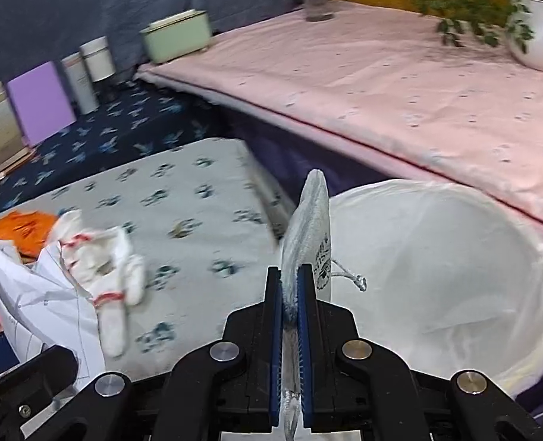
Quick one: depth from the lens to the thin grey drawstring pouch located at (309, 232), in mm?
Roughly 137 millimetres.

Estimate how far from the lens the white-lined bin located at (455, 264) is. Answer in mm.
Roughly 395 millimetres.

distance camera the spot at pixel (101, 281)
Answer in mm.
Roughly 344 millimetres.

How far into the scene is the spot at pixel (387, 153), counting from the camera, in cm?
Roughly 41.7 centimetres.

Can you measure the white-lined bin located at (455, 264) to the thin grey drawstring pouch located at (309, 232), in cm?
Roughly 33.1 centimetres.

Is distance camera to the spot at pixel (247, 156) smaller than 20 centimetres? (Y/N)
N.

